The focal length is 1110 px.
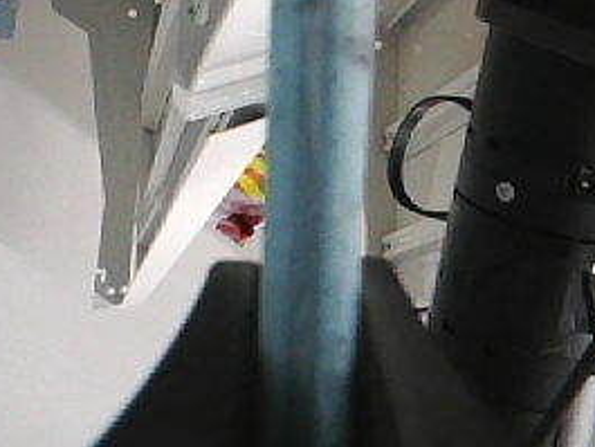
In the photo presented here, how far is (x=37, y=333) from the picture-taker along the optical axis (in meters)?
1.347

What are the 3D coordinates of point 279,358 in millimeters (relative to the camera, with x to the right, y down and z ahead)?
(-2, 12, 100)

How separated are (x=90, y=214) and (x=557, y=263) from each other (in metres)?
1.106

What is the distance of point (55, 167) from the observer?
4.498 ft

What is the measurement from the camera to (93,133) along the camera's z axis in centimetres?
137.9

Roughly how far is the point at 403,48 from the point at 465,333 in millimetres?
975

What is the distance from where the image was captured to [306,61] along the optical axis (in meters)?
0.105

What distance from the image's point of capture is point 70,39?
4.514 ft

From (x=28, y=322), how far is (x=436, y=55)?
58.5cm

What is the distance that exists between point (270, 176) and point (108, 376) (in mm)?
1282

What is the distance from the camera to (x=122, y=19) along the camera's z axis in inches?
49.78

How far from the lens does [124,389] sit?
4.452 feet

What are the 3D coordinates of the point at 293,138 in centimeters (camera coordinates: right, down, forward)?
(0.0, -0.8, 10.4)

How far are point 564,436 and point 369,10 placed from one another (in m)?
0.251

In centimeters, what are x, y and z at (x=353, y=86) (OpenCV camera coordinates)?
(0.6, -1.3, 10.6)

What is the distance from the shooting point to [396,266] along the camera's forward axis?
1.216m

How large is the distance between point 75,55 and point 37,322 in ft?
1.082

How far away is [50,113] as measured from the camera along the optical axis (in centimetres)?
137.4
